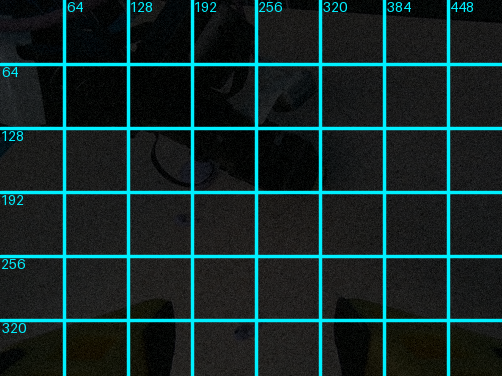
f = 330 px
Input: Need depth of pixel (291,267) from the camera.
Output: 0.358m from the camera.
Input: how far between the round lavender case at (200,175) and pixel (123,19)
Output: Roughly 0.612m.
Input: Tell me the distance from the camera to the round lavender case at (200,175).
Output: About 0.438m.
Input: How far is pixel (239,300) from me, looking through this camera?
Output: Approximately 0.355m.
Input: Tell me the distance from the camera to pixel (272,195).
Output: Its depth is about 0.413m.
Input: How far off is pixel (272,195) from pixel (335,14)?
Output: Looks like 0.368m.
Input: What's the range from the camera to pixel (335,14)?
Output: Its depth is about 0.569m.
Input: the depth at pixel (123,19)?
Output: Depth: 0.819m.
